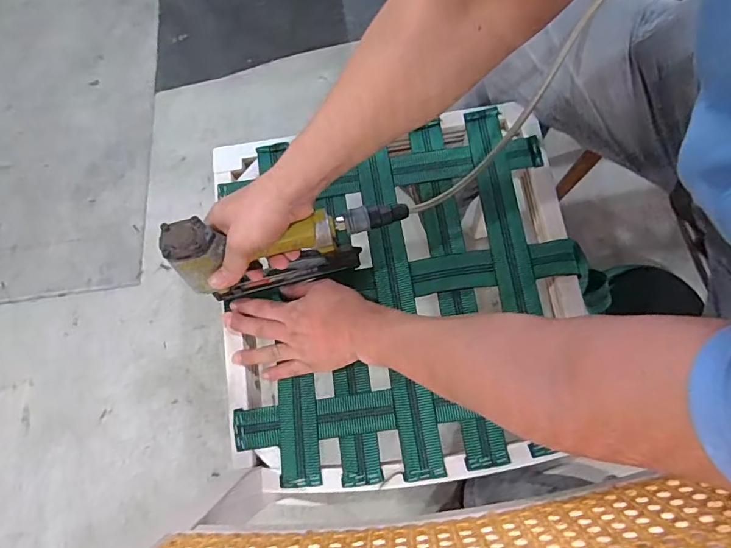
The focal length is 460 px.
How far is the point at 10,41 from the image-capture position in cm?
127.2

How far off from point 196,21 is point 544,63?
112.7 centimetres

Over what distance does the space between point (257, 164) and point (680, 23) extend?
50.6cm

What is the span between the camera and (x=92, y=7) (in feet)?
4.41

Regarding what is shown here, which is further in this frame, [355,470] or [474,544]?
[355,470]

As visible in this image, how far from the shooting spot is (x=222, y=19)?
4.255 ft

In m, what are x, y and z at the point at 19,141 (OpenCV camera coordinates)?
(-0.892, -0.342, 1.187)

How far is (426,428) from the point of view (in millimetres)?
520

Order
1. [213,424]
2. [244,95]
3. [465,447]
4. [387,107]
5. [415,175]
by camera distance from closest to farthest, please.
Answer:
[387,107], [465,447], [415,175], [213,424], [244,95]

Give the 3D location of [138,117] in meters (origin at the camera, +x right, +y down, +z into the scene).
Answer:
(-0.595, -0.411, 1.205)

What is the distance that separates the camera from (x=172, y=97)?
1220 mm

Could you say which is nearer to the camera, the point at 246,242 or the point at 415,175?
the point at 246,242

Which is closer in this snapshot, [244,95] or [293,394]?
[293,394]

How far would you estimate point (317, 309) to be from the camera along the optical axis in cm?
51.2

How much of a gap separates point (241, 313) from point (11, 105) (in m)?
1.16

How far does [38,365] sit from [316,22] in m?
1.12

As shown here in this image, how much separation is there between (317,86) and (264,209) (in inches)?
34.04

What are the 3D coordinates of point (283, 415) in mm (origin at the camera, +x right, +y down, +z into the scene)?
(-95, 164, 534)

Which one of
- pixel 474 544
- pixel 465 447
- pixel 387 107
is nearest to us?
pixel 474 544

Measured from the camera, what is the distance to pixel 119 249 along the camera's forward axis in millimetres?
1075

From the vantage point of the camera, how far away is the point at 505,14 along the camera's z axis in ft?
1.13

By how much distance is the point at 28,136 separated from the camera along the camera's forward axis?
1184 millimetres

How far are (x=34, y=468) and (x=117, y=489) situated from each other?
194 millimetres
